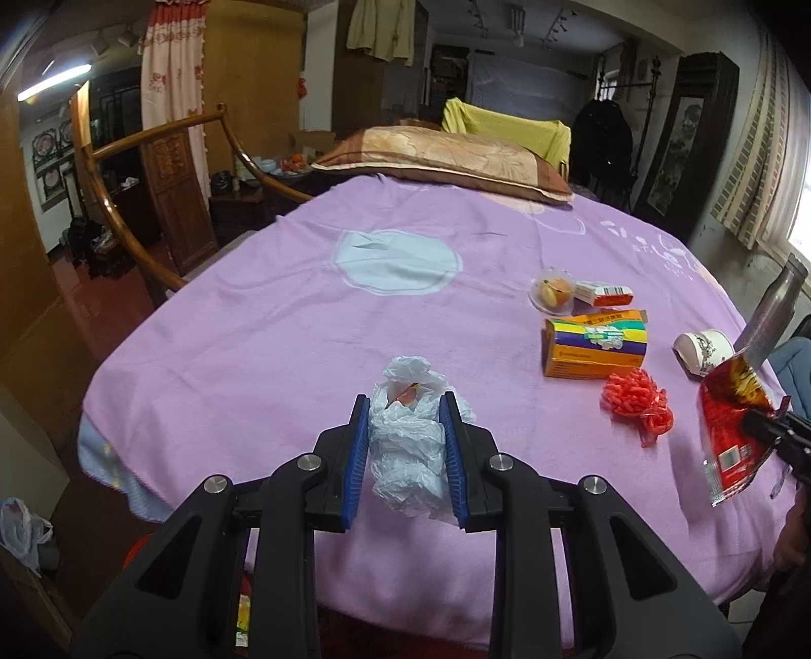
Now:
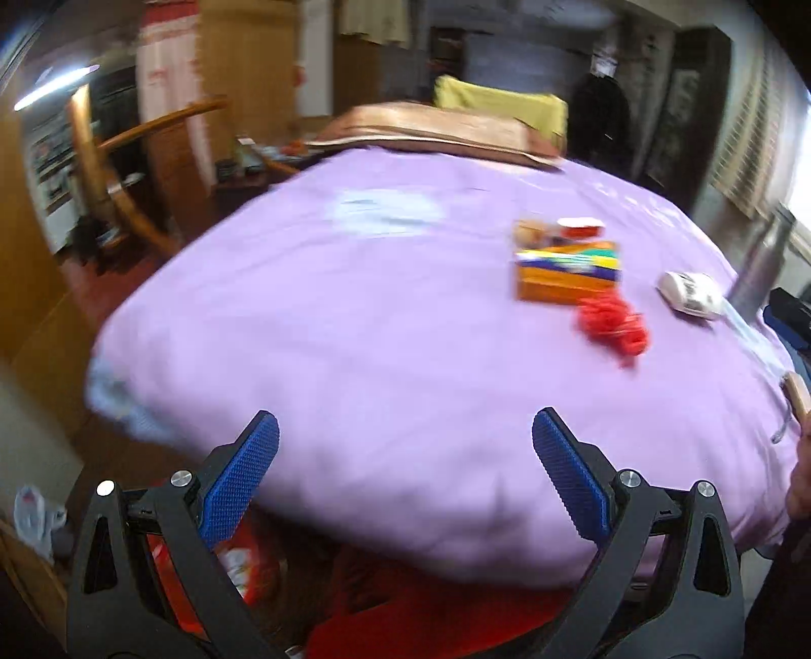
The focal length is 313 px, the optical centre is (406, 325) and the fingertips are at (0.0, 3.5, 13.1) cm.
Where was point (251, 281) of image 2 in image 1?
[249, 349]
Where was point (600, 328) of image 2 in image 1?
[627, 410]
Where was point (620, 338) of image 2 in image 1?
[645, 419]
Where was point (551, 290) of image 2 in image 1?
[581, 367]
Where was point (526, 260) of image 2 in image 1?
[561, 338]
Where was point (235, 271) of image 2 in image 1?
[231, 334]
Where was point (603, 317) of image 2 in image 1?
[632, 401]
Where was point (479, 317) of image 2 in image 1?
[507, 403]
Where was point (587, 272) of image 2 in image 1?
[618, 348]
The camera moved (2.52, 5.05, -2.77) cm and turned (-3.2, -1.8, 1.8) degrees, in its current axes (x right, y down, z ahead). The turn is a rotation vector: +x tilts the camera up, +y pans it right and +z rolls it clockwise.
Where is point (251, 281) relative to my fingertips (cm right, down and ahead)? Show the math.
Same point in image 1: (249, 349)
Lens distortion: too large to triangulate
Depth by eye ≈ 26.2 cm
Right of the camera ≈ -14.4 cm
Down from the camera ≈ -4.0 cm
Offset = (right, down, depth) - fingertips = (-14.4, -4.0, 26.2) - (0.0, 3.5, 13.1) = (-14.4, -7.5, 13.1) cm
Between the fingers? no
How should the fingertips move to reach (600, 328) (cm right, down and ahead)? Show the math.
Same point in image 1: (627, 410)
Lens distortion: too large to triangulate
Depth by eye ≈ 22.7 cm
Right of the camera ≈ 16.3 cm
Down from the camera ≈ 0.3 cm
Offset = (right, down, depth) - fingertips = (16.3, 0.3, 22.7) - (0.0, 3.5, 13.1) = (16.3, -3.2, 9.6) cm
Between the fingers? no
